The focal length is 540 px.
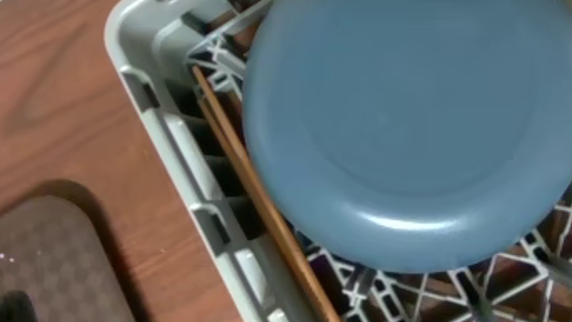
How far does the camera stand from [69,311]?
1.414ft

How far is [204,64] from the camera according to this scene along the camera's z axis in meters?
0.401

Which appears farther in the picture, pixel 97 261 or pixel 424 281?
pixel 97 261

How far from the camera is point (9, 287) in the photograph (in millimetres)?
445

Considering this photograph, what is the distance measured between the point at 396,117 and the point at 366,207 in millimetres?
48

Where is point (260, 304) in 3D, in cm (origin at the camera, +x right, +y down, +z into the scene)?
(-1.4, 8.0, 30.6)

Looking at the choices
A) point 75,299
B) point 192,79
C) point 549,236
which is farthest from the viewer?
point 75,299

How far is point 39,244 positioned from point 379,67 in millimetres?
318

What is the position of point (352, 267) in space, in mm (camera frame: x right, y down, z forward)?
(45, 71, 365)

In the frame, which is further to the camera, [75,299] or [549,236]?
[75,299]

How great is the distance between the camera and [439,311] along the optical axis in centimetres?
35.8

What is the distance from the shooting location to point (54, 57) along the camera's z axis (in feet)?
1.483

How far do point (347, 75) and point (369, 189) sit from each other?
0.059 metres

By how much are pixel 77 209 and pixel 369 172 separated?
0.862ft

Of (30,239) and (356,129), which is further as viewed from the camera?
(30,239)

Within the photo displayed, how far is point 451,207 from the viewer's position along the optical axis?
267 millimetres

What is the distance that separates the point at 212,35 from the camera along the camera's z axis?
1.305 ft

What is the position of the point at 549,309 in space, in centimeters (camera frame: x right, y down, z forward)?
(16.5, 9.3, 33.9)

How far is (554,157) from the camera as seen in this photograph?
264 millimetres

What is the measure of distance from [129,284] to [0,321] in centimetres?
35.2

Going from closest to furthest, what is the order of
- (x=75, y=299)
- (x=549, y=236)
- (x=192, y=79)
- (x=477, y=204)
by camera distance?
(x=477, y=204) → (x=549, y=236) → (x=192, y=79) → (x=75, y=299)

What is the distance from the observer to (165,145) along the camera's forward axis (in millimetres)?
316

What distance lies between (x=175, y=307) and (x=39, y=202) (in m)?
0.143
